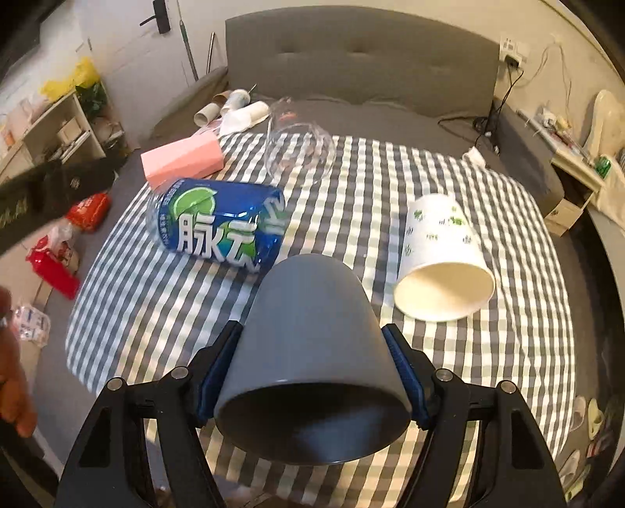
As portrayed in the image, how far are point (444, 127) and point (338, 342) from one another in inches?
38.19

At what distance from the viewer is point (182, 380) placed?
65mm

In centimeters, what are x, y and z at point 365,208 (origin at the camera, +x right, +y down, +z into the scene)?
(5.3, -5.4, 23.1)

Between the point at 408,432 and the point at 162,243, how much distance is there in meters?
0.238

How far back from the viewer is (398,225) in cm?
22.1

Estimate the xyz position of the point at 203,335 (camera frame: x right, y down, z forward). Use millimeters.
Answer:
(-86, 58, 172)

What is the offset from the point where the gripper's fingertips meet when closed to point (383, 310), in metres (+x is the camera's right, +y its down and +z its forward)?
(0.053, 0.000, 0.048)

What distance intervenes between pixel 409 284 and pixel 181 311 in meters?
0.185

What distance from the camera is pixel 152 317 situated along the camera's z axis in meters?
0.180

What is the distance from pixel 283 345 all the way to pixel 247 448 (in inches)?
1.95

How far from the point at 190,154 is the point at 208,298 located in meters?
0.169

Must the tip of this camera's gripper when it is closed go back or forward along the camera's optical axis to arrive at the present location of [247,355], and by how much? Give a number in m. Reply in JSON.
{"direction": "back", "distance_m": 0.054}

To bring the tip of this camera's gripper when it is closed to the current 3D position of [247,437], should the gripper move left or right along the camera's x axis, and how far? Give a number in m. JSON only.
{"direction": "left", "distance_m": 0.027}

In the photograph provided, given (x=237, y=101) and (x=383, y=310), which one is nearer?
(x=383, y=310)

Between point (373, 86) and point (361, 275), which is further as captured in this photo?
point (373, 86)

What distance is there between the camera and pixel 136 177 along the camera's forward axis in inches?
48.04

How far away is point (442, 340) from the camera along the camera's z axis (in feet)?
0.526

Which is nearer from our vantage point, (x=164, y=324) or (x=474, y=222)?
(x=164, y=324)

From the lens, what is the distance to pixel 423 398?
6.2 cm

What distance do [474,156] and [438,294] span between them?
0.654 meters

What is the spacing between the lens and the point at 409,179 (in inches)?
9.96

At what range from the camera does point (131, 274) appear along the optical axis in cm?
20.4

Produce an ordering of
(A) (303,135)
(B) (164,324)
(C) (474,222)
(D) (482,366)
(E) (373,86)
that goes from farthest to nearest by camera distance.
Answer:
(E) (373,86)
(A) (303,135)
(C) (474,222)
(B) (164,324)
(D) (482,366)

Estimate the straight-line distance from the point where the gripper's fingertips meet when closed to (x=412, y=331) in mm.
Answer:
85

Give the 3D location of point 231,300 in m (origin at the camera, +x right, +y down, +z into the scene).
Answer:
(-0.066, 0.031, 0.187)

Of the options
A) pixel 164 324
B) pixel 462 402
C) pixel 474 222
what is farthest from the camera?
pixel 474 222

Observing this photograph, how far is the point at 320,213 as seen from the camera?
231 mm
